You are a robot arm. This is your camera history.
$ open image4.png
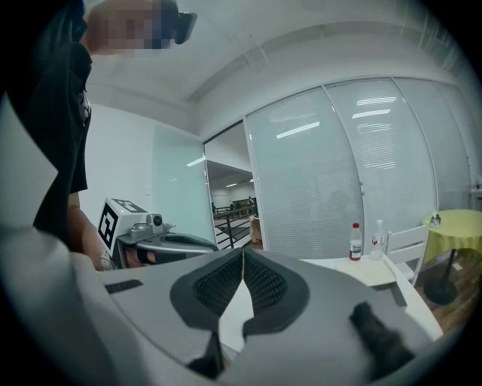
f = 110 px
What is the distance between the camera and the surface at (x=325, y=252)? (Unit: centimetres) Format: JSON {"estimate_cm": 98.2}
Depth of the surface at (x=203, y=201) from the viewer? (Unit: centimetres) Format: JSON {"estimate_cm": 180.6}
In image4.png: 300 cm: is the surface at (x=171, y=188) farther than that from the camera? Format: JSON {"estimate": false}
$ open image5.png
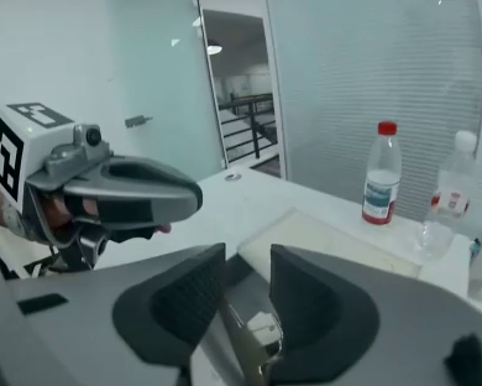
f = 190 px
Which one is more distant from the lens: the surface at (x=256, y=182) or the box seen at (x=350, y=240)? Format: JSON {"estimate": "surface at (x=256, y=182)"}
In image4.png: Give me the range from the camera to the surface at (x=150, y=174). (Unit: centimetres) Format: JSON {"estimate_cm": 115.8}
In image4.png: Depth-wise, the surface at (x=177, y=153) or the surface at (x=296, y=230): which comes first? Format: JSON {"estimate": "surface at (x=296, y=230)"}
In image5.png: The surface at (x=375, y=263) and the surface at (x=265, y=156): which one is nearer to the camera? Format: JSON {"estimate": "surface at (x=375, y=263)"}
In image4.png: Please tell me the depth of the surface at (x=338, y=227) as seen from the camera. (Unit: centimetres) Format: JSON {"estimate_cm": 92.5}
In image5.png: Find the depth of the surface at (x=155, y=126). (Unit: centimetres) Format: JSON {"estimate_cm": 155.8}
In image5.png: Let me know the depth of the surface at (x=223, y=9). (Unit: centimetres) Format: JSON {"estimate_cm": 154.8}
